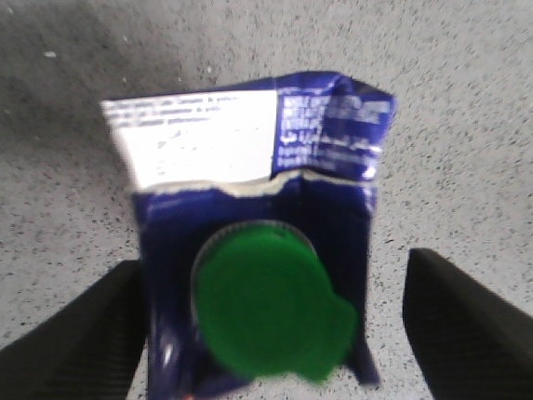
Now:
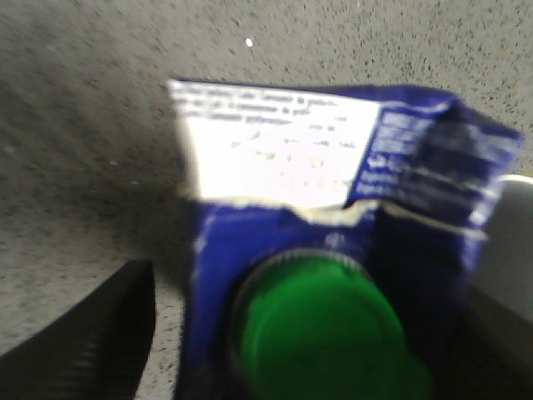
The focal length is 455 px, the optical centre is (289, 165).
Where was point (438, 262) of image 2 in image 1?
on the gripper
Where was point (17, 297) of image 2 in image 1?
[431, 178]
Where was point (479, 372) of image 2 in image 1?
on the gripper
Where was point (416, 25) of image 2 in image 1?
out of view
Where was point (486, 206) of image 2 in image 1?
moved
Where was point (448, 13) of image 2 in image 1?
out of view
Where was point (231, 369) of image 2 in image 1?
on the gripper
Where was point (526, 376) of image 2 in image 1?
on the gripper
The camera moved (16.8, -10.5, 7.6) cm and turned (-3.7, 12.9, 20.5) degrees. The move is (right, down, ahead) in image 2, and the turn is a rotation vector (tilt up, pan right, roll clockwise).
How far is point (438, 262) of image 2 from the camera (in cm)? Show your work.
Match in image 1: it moves with the camera, so can't triangulate
Depth: about 8.9 cm
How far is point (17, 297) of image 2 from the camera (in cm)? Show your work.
Match in image 1: (431, 178)
Lens distortion: small
Corrected for the turn = (431, 178) rotated by (3.7, -12.9, -20.5) degrees = (317, 118)
Disparity in x = 317 - 17 = 300 px
Pixels from centre = 317 - 289 = 28 px
Depth = (focal length * move right - pixels from centre * move ahead) / disparity = (455 * 16.8 - 28 * 7.6) / 300 = (7644 - 212.8) / 300 = 7431.2 / 300 = 24.8 cm
